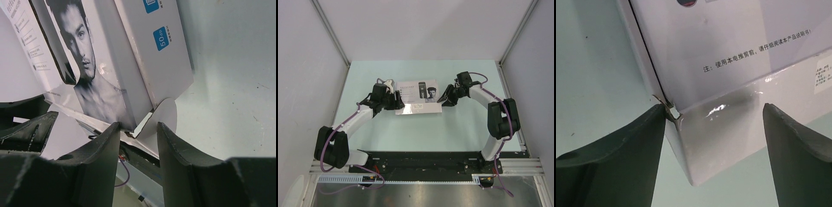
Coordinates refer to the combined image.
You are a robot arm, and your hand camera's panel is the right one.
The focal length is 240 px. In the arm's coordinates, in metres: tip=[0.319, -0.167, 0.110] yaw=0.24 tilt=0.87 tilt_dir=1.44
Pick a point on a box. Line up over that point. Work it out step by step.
Box: pixel (765, 18)
Going straight down, the gripper lands at: (713, 106)
Offset right in the picture ≈ 0.030 m
Offset up in the picture ≈ 0.054 m
Picture right, in the arm's axes = (cos(yaw), sin(yaw)) = (cos(0.24), sin(0.24)) = (0.971, 0.238)
Picture up, in the arm's axes = (-sin(yaw), cos(yaw)) = (-0.238, 0.971)
Move = offset right · picture right + offset up · picture up = 0.030 · (0.971, 0.238) + 0.054 · (-0.238, 0.971) = (0.016, 0.060) m
New position = tip + move = (0.319, -0.167) + (0.016, 0.060) = (0.335, -0.107) m
Distance to move = √(0.016² + 0.060²) = 0.062 m
Lined up already (within 0.02 m)? 0.062 ≥ 0.02, so no
